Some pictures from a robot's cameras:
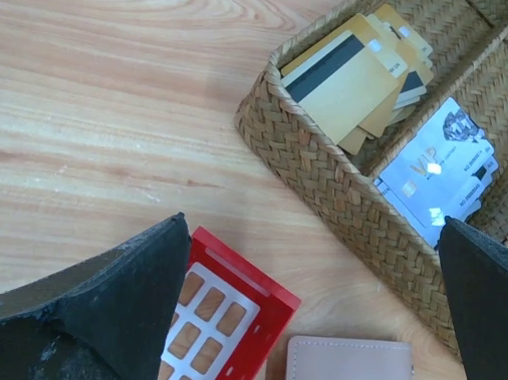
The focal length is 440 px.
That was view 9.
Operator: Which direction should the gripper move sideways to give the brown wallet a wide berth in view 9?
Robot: Left
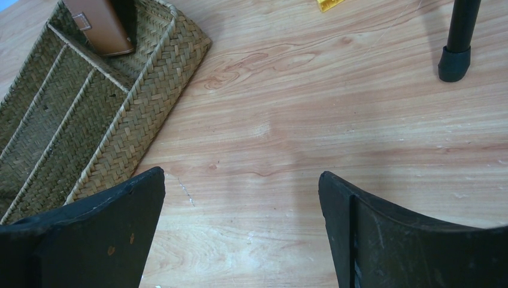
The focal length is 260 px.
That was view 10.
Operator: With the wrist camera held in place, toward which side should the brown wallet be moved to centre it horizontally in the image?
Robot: Right
